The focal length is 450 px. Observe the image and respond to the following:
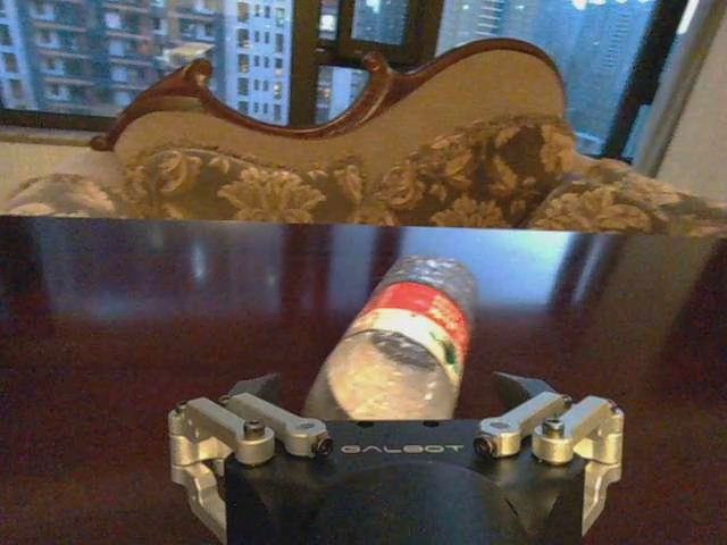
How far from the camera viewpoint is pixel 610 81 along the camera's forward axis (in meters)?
2.395

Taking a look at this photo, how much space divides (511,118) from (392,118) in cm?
37.1

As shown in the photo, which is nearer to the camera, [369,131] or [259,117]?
[369,131]

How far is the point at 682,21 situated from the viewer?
2.315 metres

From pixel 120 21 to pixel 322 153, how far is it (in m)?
1.049

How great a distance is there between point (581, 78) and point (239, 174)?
6.547 ft

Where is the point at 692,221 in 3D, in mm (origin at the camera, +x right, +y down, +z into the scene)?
(792, -135, 1088)

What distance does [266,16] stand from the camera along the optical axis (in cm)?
183.3

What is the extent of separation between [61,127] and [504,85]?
1704mm

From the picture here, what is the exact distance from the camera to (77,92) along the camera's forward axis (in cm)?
177.2

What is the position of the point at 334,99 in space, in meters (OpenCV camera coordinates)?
(-0.143, -0.815, 2.052)

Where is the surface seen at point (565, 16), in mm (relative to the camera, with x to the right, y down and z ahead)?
(960, -1260, 2160)

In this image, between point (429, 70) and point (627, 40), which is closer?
point (429, 70)

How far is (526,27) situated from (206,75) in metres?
1.610

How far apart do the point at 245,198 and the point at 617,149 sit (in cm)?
234.0

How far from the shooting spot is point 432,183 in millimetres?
1332

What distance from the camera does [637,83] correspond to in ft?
8.031

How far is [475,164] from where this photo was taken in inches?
53.06

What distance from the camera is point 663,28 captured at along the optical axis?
2338 millimetres

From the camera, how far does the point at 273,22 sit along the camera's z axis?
1848mm

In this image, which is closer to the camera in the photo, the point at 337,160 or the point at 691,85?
the point at 337,160
